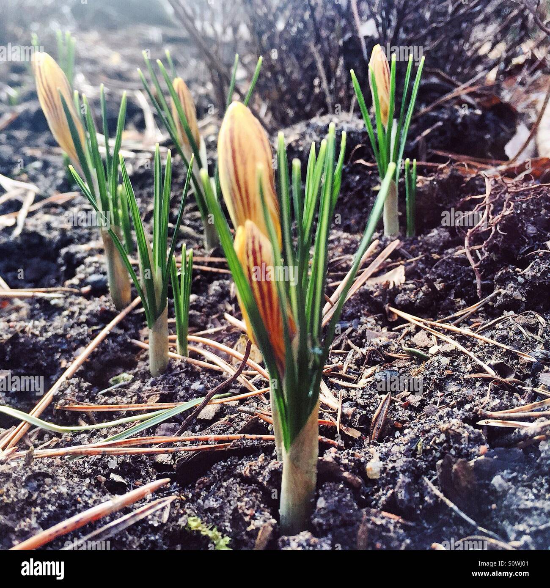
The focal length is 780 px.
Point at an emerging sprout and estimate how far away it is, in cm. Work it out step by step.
Location: (286, 283)
Edges: (245, 107), (303, 527)
Size in the image = √((303 − 245)² + (527 − 107)²) = 424 px
True size ≈ 7.6 cm
Distance = focal length × true size ÷ size in the image = 780 × 7.6 ÷ 424 = 14.0 cm
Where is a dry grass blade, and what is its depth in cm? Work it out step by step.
Location: (146, 441)
Edges: (12, 455), (273, 436)
Size in the image = √((273 − 12)² + (455 − 436)²) = 262 px
True size ≈ 5.9 cm
Distance = focal length × true size ÷ size in the image = 780 × 5.9 ÷ 262 = 17.6 cm
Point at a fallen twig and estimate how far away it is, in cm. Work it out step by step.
Location: (90, 515)
Edges: (13, 548), (168, 478)
Size in the image = √((168 − 13)² + (548 − 478)²) = 170 px
True size ≈ 3.4 cm
Distance = focal length × true size ÷ size in the image = 780 × 3.4 ÷ 170 = 15.6 cm
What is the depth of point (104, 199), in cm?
22.7
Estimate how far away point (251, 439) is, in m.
0.17
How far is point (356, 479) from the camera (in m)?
0.15
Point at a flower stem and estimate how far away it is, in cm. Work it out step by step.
Location: (300, 476)
Edges: (290, 534), (317, 400)
Size in the image = √((317 − 290)² + (534 − 400)²) = 137 px
True size ≈ 2.6 cm
Distance = focal length × true size ÷ size in the image = 780 × 2.6 ÷ 137 = 14.8 cm
